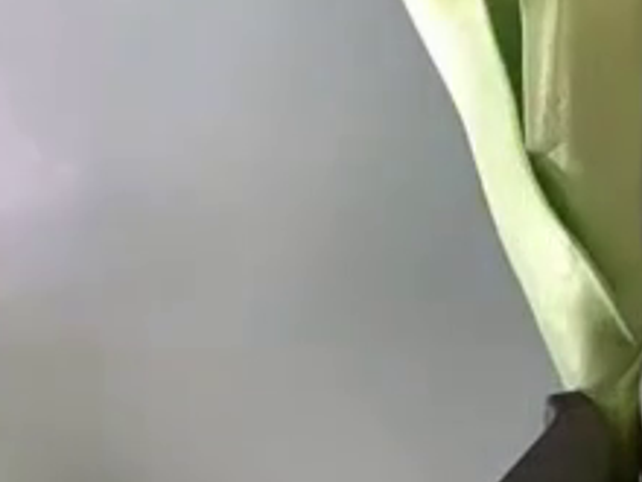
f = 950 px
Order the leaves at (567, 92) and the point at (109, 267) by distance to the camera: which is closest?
The closer one is the leaves at (567, 92).
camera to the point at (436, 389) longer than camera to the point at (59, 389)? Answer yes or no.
No
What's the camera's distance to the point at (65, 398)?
It's about 20.6cm away.
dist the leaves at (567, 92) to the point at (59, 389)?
Roughly 14.0cm.
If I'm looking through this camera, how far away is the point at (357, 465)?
Roughly 18.6cm.
